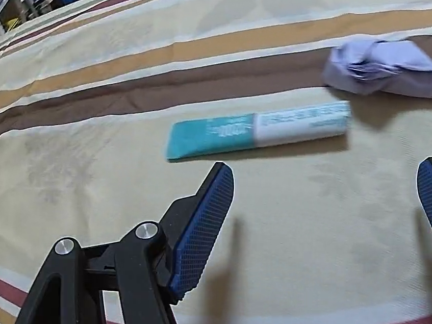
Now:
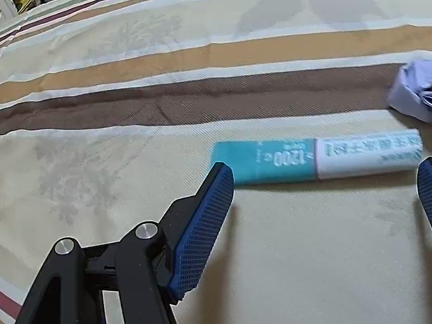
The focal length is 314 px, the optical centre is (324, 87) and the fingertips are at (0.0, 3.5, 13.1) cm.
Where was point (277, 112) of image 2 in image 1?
[228, 95]
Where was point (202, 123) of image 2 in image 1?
[165, 109]
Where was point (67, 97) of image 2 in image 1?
[53, 98]
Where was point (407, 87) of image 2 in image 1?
[338, 64]
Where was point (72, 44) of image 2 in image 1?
[56, 53]
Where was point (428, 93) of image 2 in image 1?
[355, 67]
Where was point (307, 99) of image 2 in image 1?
[254, 82]
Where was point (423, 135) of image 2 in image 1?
[353, 106]
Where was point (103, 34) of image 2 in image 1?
[83, 42]
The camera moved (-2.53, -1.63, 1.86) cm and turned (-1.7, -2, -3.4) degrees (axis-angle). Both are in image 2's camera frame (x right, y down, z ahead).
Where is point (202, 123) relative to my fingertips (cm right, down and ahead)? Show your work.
Match in image 1: (165, 109)
Lens distortion: large, but it mostly cancels out here
Without the rotation = (165, 109) rotated by (1.7, 2, 3.4) degrees = (178, 90)
Disparity in y = 90 - 123 = -33 px
Pixels from centre = 90 - 87 = 3 px
Depth = (focal length × move down - pixels from centre × move ahead) / disparity = (314 × (-1.63) - 3 × 1.86) / (-33) = (-511.82 - 5.58) / (-33) = -517.4 / (-33) = 15.7 cm
Right of the camera ≈ -6.5 cm
Down from the camera ≈ 1.9 cm
From the fingertips = (right, down, depth) - fingertips = (-6.5, 1.9, 15.7) - (0.0, 3.5, 13.1) = (-6.5, -1.6, 2.6) cm
Between the fingers? no
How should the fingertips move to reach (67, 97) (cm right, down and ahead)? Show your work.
Match in image 1: (53, 98)
Lens distortion: too large to triangulate
Depth ≈ 16.9 cm
Right of the camera ≈ -18.5 cm
Down from the camera ≈ 0.7 cm
From the fingertips = (right, down, depth) - fingertips = (-18.5, 0.7, 16.9) - (0.0, 3.5, 13.1) = (-18.5, -2.8, 3.8) cm
Between the fingers? no
